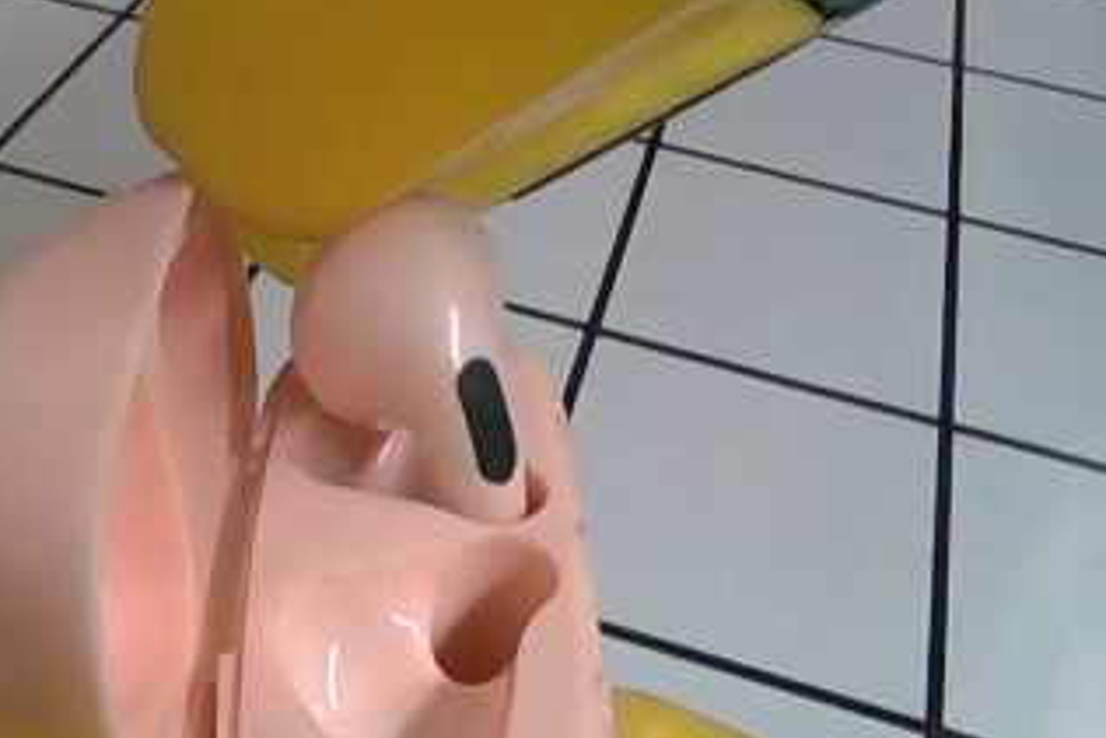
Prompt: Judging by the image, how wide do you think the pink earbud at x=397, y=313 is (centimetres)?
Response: Maybe 1.2 cm.

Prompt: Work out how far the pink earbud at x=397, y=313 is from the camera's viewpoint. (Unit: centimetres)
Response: About 8.1 cm.

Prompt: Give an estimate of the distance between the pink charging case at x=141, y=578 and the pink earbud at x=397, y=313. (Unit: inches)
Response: Estimated: 0.8 in.

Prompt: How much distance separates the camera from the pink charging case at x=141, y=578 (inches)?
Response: Roughly 2.8 in.

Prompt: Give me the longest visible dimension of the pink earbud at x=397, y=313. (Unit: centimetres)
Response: That's around 1.8 cm.

